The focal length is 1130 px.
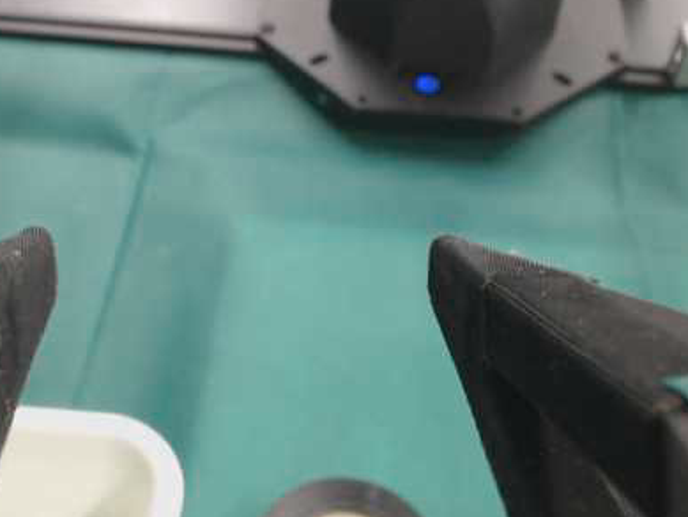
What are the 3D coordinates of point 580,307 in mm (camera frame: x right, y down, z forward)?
(26, 5, 126)

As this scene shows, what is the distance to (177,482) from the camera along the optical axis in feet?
1.319

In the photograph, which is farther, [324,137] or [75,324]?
[324,137]

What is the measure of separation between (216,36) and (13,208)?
166mm

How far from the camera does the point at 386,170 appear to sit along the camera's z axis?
574 millimetres

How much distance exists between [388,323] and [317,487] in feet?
0.353

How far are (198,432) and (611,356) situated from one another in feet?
1.186

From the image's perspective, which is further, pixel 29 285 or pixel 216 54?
pixel 216 54

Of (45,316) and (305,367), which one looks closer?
(45,316)

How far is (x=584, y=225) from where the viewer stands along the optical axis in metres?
0.555

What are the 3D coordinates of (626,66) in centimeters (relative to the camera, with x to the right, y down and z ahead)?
(15.3, -10.4, 62.1)

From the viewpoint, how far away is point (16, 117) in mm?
590

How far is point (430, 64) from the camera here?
598 mm

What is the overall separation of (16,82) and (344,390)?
0.271 metres

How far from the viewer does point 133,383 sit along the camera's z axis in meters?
0.475

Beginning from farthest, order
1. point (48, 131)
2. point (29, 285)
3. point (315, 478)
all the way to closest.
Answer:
point (48, 131), point (315, 478), point (29, 285)

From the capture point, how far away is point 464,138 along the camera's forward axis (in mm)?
593

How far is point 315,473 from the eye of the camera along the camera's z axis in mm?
447

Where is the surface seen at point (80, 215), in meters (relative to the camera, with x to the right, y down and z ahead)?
(-0.129, -0.021, 0.544)

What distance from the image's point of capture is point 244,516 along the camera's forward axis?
0.430 metres

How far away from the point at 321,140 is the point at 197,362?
157mm

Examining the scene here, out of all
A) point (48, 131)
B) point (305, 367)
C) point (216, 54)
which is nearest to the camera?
point (305, 367)

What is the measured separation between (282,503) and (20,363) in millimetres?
274
